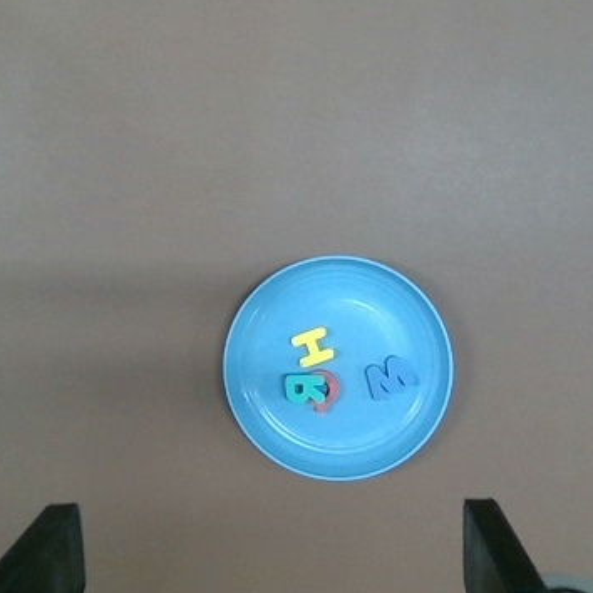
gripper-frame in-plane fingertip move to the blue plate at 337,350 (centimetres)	3.3 right and 5.6 down
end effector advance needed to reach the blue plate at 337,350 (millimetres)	406
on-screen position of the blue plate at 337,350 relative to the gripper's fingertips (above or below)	above
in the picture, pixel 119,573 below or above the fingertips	below
